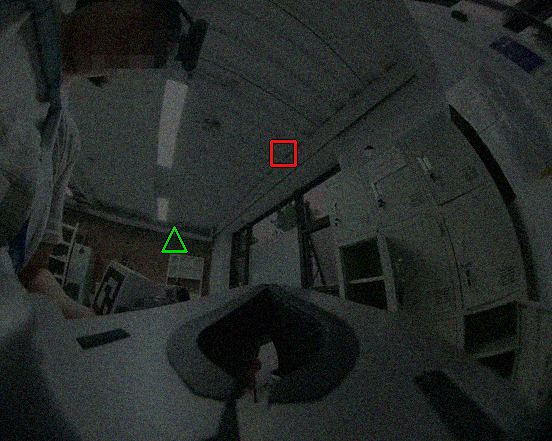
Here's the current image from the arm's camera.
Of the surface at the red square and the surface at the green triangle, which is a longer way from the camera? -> The surface at the green triangle
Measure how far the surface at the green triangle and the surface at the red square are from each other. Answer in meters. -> About 3.87 m
